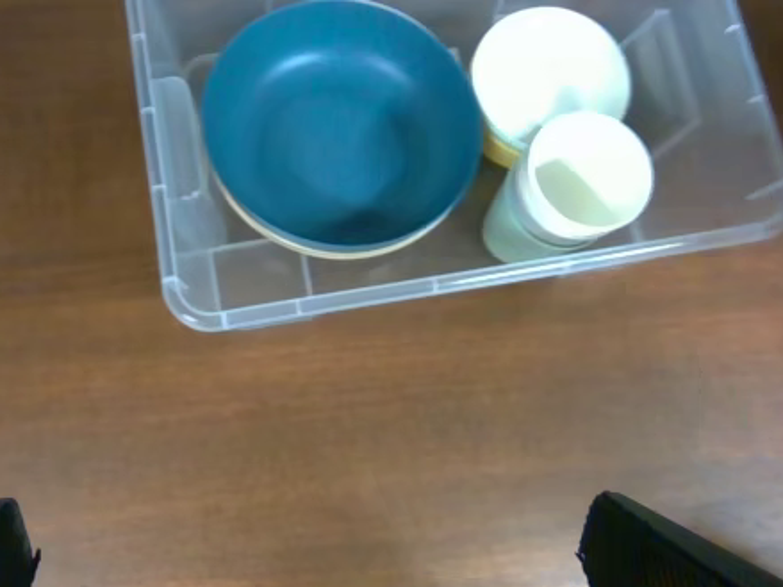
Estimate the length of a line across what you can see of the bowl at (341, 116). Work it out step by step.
Actual size: about 20.0 cm
Edges: (215, 170), (469, 85)
Size in pixels = sqrt((469 - 215)^2 + (170 - 85)^2) = 268 px
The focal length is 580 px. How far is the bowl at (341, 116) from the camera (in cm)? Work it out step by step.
Distance from the camera = focal length * actual size / size in pixels = 580 * 20.0 / 268 = 43.3 cm
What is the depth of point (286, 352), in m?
0.460
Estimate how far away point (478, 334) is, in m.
0.468
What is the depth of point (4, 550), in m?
0.087
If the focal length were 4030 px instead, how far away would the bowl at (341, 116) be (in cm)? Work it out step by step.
Distance from the camera = focal length * actual size / size in pixels = 4030 * 20.0 / 268 = 300.7 cm
